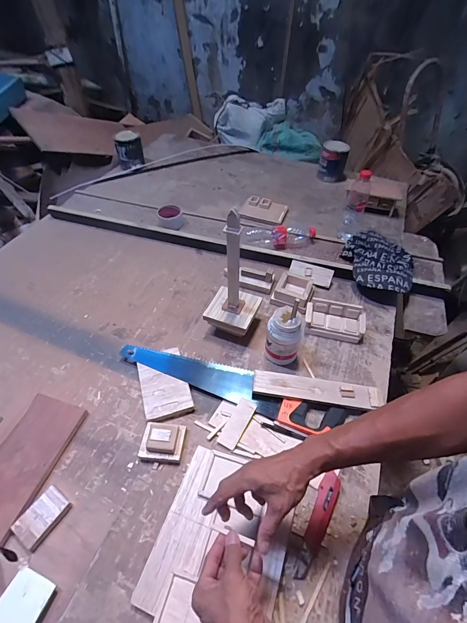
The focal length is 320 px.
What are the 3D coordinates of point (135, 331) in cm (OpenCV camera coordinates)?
(-25.2, 5.1, 82.2)

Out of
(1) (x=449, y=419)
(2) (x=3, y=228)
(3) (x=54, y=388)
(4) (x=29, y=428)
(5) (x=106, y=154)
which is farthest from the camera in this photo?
(5) (x=106, y=154)

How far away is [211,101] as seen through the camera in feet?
7.659

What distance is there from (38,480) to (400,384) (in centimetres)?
142.0

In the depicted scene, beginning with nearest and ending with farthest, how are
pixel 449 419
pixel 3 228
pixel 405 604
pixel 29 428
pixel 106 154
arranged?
1. pixel 405 604
2. pixel 449 419
3. pixel 29 428
4. pixel 3 228
5. pixel 106 154

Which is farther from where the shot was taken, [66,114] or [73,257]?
[66,114]

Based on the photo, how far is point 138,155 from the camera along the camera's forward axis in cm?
135.2

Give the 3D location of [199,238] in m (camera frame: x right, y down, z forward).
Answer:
(-0.110, -0.234, 1.016)

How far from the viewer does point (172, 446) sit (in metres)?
0.603

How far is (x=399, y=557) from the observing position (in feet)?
0.954

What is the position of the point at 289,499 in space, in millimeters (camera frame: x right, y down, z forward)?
(72, 244, 413)

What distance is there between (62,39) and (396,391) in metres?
2.620

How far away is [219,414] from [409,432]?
38.8cm

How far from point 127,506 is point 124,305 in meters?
0.489

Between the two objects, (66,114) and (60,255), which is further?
(66,114)

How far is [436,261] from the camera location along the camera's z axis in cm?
96.9

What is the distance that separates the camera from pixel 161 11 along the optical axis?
205.3cm

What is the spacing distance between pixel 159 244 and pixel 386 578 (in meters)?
0.969

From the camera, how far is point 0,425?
0.640 m

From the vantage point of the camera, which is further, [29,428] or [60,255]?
[60,255]

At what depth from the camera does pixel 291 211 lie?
4.024ft

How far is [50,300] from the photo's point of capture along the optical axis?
888mm

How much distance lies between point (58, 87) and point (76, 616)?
8.150ft
